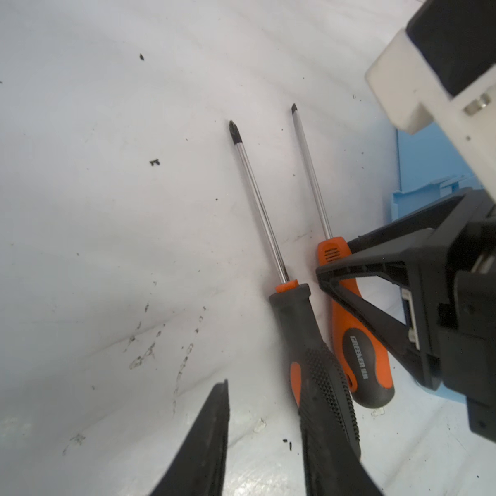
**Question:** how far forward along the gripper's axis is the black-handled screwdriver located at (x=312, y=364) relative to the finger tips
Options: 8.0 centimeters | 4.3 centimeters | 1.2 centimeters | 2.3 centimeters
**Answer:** 4.3 centimeters

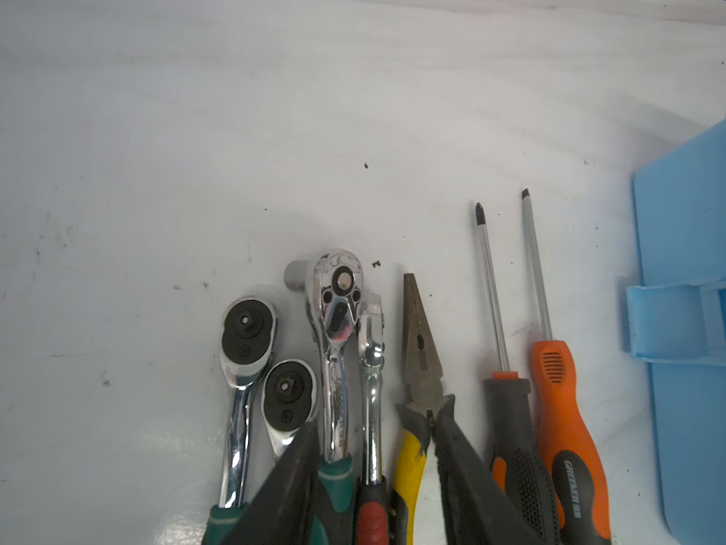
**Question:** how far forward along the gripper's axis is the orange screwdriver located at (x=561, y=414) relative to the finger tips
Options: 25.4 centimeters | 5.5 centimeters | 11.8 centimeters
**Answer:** 5.5 centimeters

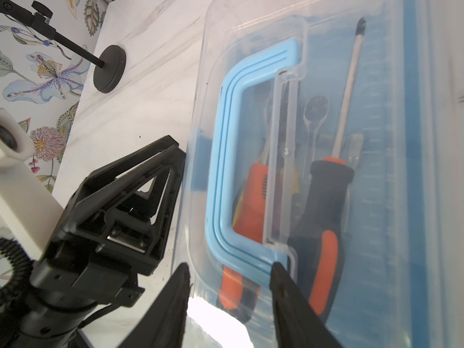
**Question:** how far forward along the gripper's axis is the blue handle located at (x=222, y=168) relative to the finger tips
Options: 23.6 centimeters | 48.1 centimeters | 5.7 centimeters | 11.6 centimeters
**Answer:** 5.7 centimeters

